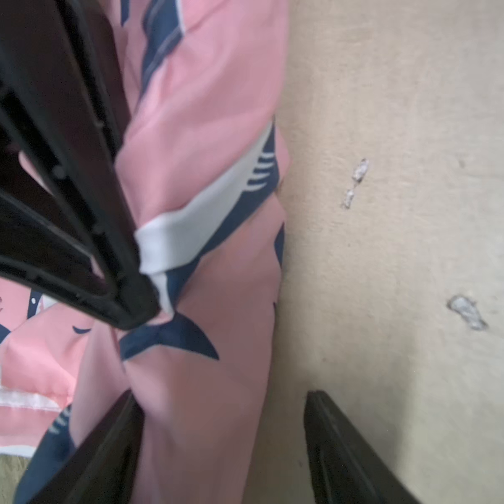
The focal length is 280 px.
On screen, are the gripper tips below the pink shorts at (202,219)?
yes

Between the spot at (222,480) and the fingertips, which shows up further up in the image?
the fingertips

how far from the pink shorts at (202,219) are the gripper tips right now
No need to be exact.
approx. 6 centimetres

